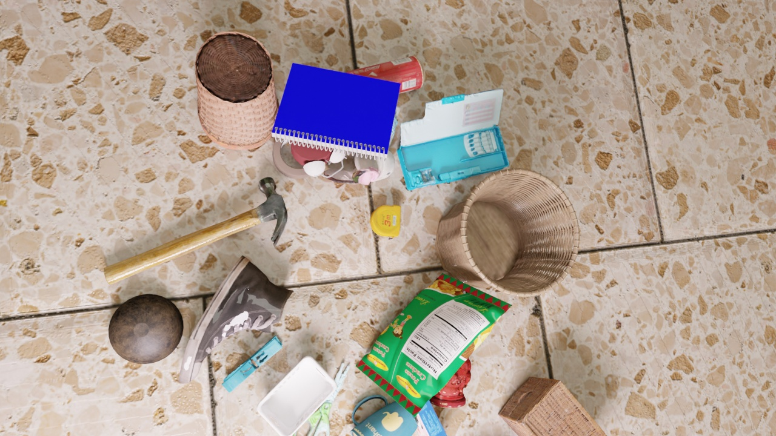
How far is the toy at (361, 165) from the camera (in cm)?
109.7
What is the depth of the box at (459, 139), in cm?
113.7
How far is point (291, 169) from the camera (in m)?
1.059
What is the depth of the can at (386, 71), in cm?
111.9
